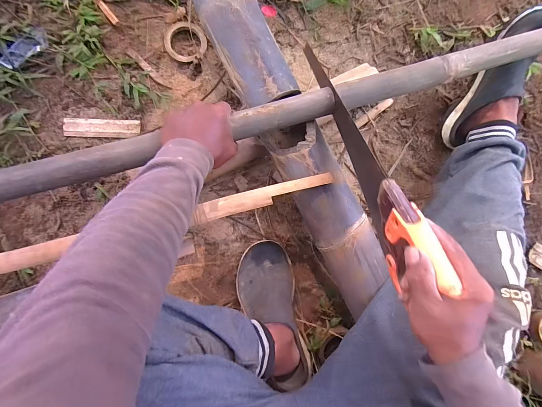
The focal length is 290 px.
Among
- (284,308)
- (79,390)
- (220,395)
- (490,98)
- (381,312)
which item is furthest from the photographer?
(490,98)

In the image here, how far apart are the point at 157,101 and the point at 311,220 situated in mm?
400

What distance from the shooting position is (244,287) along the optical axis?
0.54 metres

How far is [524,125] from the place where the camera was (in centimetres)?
66.8

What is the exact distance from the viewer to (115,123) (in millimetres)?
563

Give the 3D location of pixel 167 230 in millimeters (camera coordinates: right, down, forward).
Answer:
(-102, 27, 281)

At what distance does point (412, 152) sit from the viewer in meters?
0.64

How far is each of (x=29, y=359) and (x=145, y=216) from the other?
0.13 metres

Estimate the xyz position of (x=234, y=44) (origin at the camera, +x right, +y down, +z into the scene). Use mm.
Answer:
(-58, -254, 455)

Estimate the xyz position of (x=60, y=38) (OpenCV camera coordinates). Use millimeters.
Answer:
(-414, -325, 561)

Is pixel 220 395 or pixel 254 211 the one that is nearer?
pixel 220 395

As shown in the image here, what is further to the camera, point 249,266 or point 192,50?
point 192,50

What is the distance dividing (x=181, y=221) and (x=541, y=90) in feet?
2.96

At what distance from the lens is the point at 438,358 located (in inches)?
11.18

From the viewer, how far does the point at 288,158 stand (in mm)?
461

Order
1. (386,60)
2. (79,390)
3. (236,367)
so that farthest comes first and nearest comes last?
(386,60) → (236,367) → (79,390)

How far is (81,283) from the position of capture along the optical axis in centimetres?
20.2

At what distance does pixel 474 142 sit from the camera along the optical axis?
0.53m

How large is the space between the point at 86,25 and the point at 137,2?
0.12m

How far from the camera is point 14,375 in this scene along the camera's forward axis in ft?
0.49

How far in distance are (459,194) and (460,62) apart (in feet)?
0.71

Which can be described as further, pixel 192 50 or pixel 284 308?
pixel 192 50

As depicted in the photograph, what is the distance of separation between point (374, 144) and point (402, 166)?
78 mm
